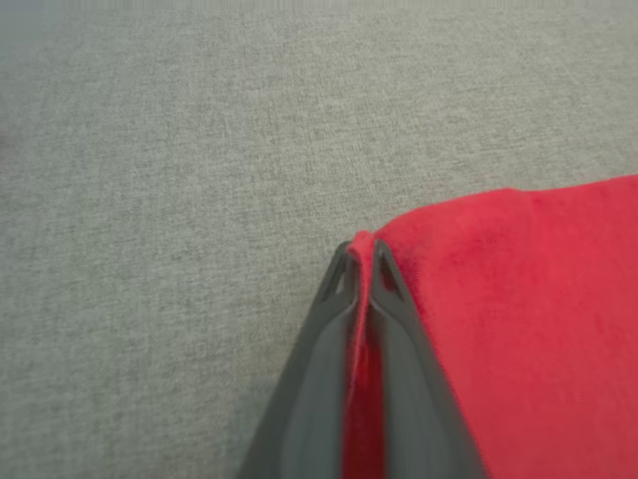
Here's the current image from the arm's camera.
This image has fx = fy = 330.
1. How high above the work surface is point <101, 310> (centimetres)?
Its height is 0.0 cm.
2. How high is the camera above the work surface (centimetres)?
The camera is at 9.9 cm.
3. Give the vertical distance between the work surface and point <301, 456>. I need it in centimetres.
Its height is 3.8 cm.
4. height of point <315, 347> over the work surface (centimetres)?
Its height is 3.0 cm.
